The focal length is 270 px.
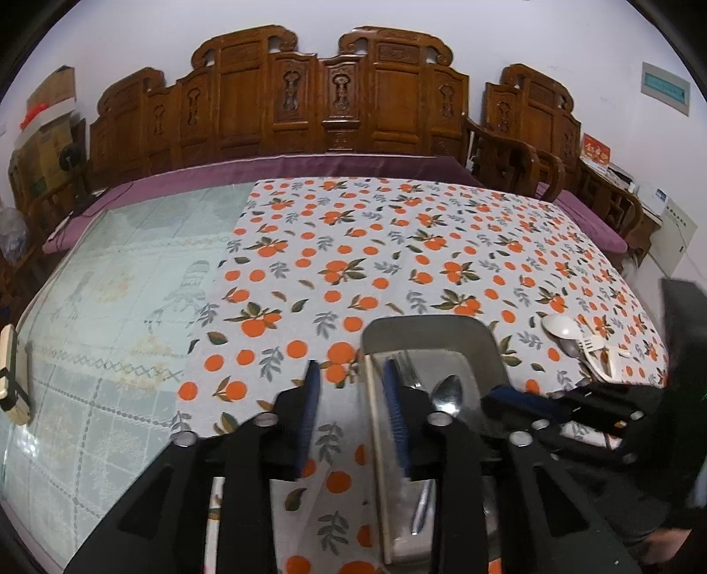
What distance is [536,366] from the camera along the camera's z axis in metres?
0.257

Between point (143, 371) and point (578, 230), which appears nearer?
point (143, 371)

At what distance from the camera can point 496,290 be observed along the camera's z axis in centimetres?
34.1

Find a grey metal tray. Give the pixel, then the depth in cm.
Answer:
[423,330], 24.8 cm

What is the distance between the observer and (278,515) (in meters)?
0.157

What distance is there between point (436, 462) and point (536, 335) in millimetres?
303

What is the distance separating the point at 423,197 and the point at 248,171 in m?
0.724

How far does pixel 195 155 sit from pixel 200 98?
29.5cm

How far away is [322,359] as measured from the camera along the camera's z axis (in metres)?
0.261

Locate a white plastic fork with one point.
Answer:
(594, 345)

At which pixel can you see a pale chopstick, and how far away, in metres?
(376, 419), 0.218 metres

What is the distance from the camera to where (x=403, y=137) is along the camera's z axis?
1.048 m

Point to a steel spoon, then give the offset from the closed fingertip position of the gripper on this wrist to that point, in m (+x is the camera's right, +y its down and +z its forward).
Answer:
(447, 392), offset (0.083, 0.046, 0.088)

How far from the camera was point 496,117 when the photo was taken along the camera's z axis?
0.984 meters

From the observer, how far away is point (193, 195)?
527mm

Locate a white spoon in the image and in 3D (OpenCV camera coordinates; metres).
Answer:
[559, 326], at (0.269, 0.034, 0.278)

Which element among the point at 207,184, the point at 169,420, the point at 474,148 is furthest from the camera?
the point at 474,148

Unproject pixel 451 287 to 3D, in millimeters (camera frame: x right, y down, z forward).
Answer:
(129, -17, 341)

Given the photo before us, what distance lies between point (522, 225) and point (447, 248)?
9.89 inches

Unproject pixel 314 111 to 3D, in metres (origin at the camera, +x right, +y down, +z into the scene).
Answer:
(-0.167, -0.827, 0.971)

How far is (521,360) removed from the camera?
26.4cm

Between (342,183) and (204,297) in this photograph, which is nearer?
(204,297)
